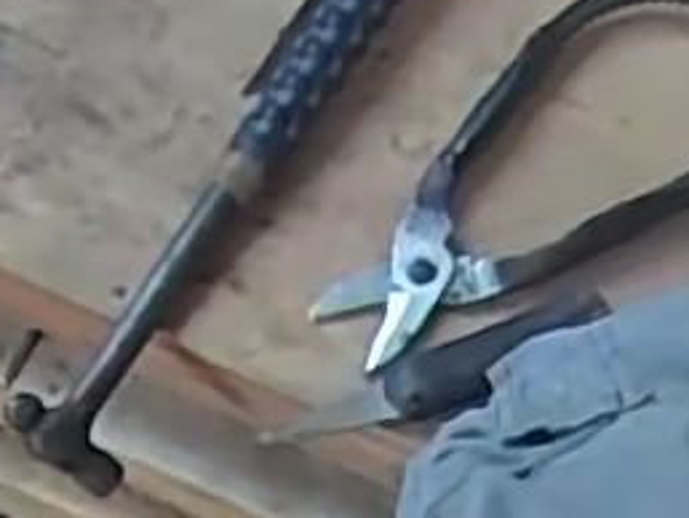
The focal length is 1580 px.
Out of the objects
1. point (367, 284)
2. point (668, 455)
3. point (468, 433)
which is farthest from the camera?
point (367, 284)

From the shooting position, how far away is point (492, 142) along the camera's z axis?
2.108 feet

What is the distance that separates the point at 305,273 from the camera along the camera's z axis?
61.9cm

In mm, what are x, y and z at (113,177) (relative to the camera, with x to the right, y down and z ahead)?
(-94, -33, 642)

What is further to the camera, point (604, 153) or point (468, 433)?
point (604, 153)

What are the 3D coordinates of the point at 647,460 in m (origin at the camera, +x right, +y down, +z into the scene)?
(0.094, 0.063, 0.490)

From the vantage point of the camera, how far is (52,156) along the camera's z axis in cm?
64.0

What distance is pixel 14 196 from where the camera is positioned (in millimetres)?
634

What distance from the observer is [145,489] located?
70.0 centimetres

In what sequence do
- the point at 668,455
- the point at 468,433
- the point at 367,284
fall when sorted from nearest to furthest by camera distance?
the point at 668,455
the point at 468,433
the point at 367,284

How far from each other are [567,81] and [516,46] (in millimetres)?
26

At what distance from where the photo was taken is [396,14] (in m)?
0.667

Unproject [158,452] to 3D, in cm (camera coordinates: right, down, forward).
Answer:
(-7.9, 8.2, 66.7)

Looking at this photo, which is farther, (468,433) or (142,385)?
(142,385)

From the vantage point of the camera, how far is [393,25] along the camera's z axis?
0.665 meters

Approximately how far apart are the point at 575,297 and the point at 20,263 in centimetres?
22.0

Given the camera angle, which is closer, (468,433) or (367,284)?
(468,433)

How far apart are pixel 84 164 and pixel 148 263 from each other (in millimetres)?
52

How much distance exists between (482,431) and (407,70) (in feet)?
0.609

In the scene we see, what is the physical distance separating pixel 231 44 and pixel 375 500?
0.655 ft

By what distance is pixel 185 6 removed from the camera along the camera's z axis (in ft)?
2.173

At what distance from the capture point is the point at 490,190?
64.5 cm

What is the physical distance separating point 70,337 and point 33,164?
0.075 metres
